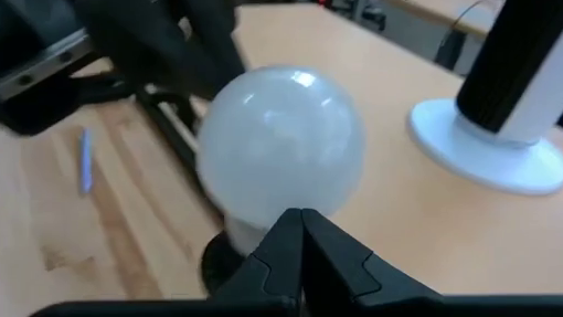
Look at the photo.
From where this photo was taken, how far away is the point at column 499, row 146? Give it in millimetres. Answer: Estimated at 644 millimetres.
If you measured straight from the point at column 475, row 4 to the point at column 506, row 112 with a ruler, what would you get? Give it in millimetres. Answer: Roughly 1224 millimetres in a straight line.
Is the point at column 523, row 92 further away from the camera than the point at column 297, row 39? Answer: No
From where the camera stands, is the point at column 506, row 112 or the point at column 475, row 4 closer? Answer: It's the point at column 506, row 112.
Depth estimate for the point at column 523, row 78, please. Give it in millimetres. Answer: It's roughly 566 millimetres from the lens.
Measure the straight-line distance from the point at column 523, row 78 to the point at column 297, row 39. Give it in millimetres. Answer: About 598 millimetres, straight-line.
